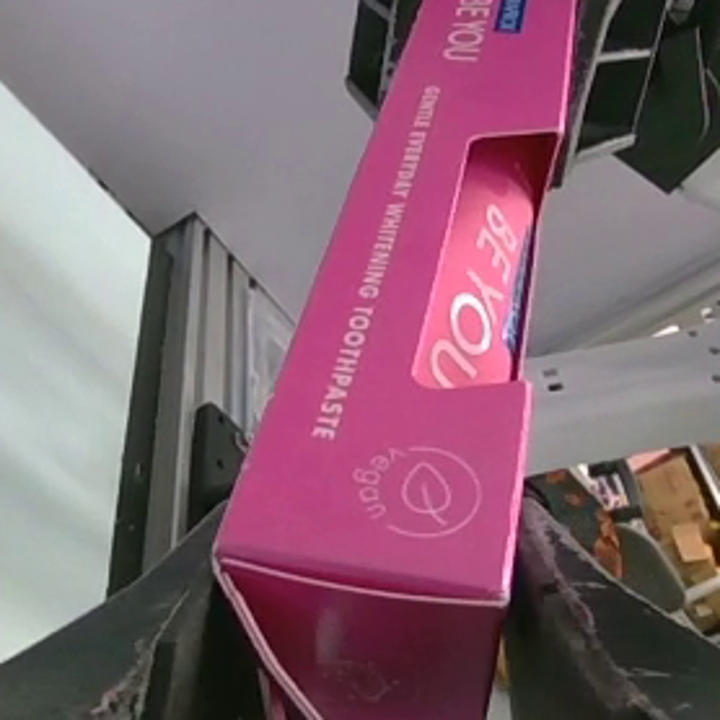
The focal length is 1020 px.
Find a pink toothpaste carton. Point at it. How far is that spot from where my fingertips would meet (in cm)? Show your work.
Where the fingertips would meet: at (374, 519), depth: about 14.9 cm
Pink toothpaste carton: at (369, 527), depth: about 11.4 cm
Ahead = object depth - fingertip depth = 11.4 - 14.9 = -3.5 cm
Right of the fingertips: about 0.0 cm
Down from the fingertips: about -0.3 cm
Distance = sqrt(ahead^2 + right^2 + down^2) = sqrt((-3.5)^2 + 0.0^2 + (-0.3)^2) = 3.5 cm
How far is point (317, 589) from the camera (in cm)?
11.0
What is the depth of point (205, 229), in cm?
79.8
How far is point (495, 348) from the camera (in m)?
0.146
